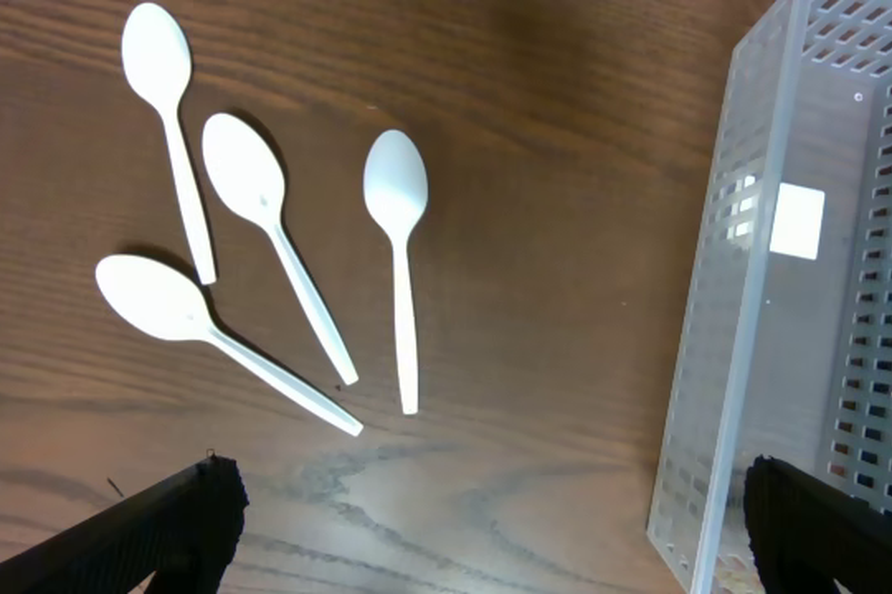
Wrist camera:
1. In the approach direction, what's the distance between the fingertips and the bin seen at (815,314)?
The bin seen at (815,314) is 23.2 cm ahead.
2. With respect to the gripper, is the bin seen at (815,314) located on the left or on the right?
It's right for the bin seen at (815,314).
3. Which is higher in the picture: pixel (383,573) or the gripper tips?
In the picture, the gripper tips appear higher than pixel (383,573).
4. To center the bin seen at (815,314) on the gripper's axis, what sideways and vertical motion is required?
It's 21.0 cm right and 8.7 cm down.
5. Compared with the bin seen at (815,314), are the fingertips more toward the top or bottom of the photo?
The fingertips are closer to the bottom edge than the bin seen at (815,314).
